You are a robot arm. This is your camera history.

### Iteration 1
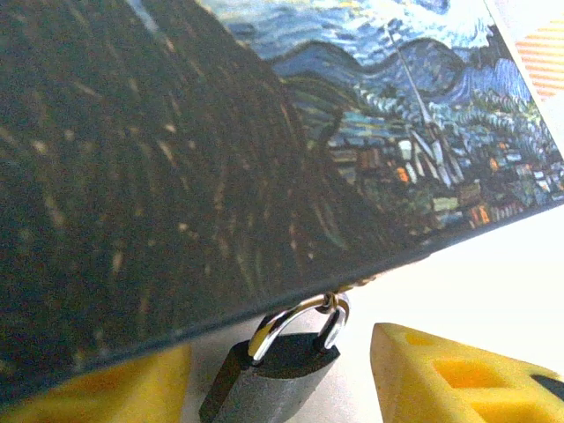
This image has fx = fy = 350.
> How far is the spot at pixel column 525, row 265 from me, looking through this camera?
About 23.1 centimeters.
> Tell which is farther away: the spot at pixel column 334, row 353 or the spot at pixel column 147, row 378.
The spot at pixel column 334, row 353 is further.

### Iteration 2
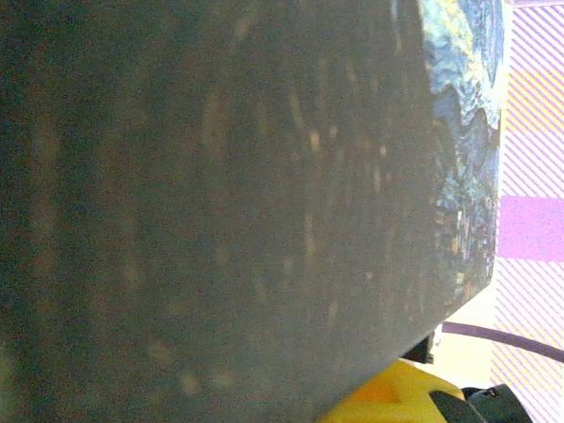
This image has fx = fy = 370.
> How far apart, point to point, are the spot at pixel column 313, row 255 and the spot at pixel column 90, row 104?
3.3 centimeters or so.
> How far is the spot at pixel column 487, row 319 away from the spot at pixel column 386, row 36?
Straight line: 55.8 centimeters.
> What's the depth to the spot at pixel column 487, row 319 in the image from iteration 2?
I'd say 51.9 centimeters.
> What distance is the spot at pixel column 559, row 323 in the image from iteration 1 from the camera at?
The camera is 22.9 centimeters from the spot at pixel column 559, row 323 in the image from iteration 1.
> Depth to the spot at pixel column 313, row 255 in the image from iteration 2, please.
Roughly 5.2 centimeters from the viewpoint.
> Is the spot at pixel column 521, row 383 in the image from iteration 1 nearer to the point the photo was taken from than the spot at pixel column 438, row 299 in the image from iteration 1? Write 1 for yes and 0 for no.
1
